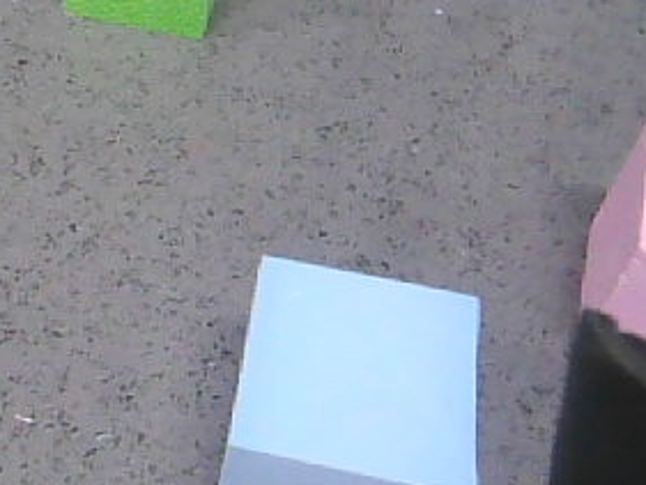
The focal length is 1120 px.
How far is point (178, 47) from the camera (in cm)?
46.1
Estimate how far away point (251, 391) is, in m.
0.287
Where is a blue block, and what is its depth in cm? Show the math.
Position in the image: (352, 435)
Edges: (236, 401), (475, 448)
Size in the image = sqrt((475 - 236)**2 + (448 - 401)**2) = 244 px
Real size ~ 6.0 cm
Distance = focal length * real size / size in the image = 1120 * 6.0 / 244 = 27.5 cm
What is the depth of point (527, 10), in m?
0.490
